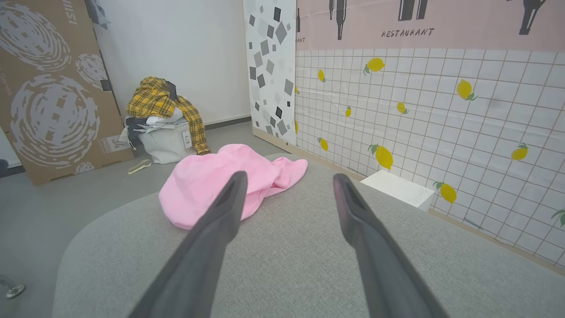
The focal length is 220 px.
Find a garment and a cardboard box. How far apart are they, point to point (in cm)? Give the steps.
Garment: at (201, 175), depth ~ 37.3 cm
Cardboard box: at (62, 124), depth ~ 123.9 cm
Gap in the image plane ~ 118.4 cm
Depth gap = 123.9 - 37.3 = 86.6 cm
Total distance = sqrt(gap in the image plane**2 + depth gap**2) = sqrt(118.4**2 + 86.6**2) = 146.7 cm
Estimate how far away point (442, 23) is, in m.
0.634
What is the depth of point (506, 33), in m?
0.531
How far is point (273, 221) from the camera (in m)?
0.343
